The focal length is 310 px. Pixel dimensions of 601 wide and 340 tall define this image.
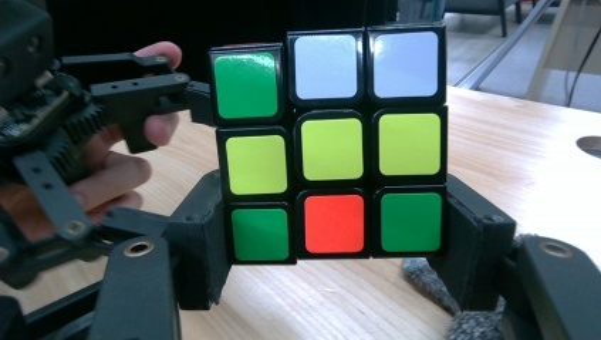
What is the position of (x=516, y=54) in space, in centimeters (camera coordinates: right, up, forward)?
(140.8, 75.1, 199.6)

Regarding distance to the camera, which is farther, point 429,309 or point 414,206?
point 429,309

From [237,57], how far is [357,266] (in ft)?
0.649

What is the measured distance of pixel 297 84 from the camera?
0.235ft

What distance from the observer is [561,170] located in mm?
298

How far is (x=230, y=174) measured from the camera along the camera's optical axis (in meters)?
0.075

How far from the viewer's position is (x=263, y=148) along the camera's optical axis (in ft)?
0.247

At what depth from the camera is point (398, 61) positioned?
7.0 centimetres

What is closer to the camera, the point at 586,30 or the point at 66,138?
the point at 66,138

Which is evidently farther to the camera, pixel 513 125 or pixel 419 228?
pixel 513 125

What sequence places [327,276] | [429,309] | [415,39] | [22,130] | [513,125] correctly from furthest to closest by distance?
[513,125]
[327,276]
[429,309]
[22,130]
[415,39]

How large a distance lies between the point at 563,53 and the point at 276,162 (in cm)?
161.9

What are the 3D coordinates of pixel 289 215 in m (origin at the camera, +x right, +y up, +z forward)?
(-0.003, -0.011, 0.076)

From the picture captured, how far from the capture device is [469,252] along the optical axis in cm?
6.9

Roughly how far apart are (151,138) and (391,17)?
1.443 meters

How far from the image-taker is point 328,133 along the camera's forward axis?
2.87 inches

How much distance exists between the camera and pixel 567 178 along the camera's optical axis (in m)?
0.288

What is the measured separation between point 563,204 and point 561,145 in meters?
0.101

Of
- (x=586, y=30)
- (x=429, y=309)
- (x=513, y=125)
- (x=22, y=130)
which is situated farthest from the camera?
(x=586, y=30)

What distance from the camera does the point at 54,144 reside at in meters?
0.136

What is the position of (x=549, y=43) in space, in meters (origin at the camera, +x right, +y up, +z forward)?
(1.013, 0.515, 1.248)

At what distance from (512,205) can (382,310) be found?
15.8 centimetres

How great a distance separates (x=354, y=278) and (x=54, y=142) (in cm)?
19.7
